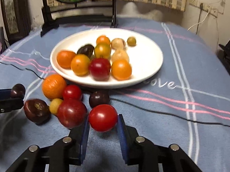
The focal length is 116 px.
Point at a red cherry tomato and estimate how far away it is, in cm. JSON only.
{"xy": [102, 117], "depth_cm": 10.9}
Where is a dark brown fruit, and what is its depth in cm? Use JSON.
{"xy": [36, 110], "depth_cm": 14.7}
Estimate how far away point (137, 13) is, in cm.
86.8
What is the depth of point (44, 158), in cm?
6.1
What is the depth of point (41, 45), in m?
0.354
